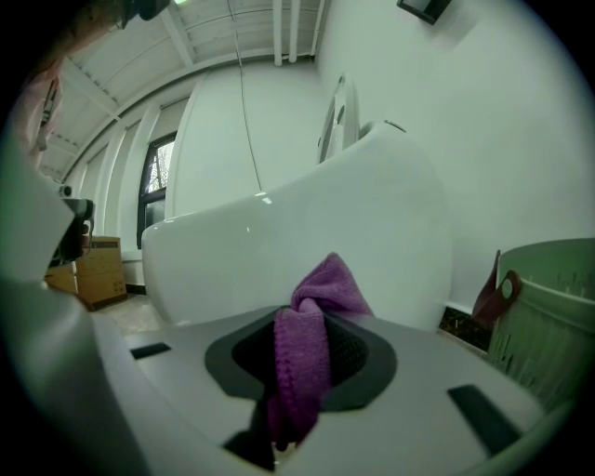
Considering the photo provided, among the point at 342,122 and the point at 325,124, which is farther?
the point at 325,124

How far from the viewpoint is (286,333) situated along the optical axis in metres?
0.074

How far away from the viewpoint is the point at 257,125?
1006 millimetres

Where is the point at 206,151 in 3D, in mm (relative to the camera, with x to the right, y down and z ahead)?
(-815, -719, 963)

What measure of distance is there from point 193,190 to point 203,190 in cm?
9.4

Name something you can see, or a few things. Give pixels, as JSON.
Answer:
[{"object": "purple cloth", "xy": [306, 350]}]

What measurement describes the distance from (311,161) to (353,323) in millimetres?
1133

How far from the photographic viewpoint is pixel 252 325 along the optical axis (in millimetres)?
70

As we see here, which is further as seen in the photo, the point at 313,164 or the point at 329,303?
the point at 313,164

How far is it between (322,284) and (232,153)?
125.3 centimetres

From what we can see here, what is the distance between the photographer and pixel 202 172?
3.123ft

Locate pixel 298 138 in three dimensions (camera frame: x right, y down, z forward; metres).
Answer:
(-0.026, -0.787, 1.022)

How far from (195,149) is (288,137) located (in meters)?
0.838

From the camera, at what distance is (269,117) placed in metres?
1.019

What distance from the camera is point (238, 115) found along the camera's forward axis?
100.2cm

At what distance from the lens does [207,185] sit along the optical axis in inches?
37.43

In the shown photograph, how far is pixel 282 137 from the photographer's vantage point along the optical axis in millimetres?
1013

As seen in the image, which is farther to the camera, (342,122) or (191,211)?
(191,211)
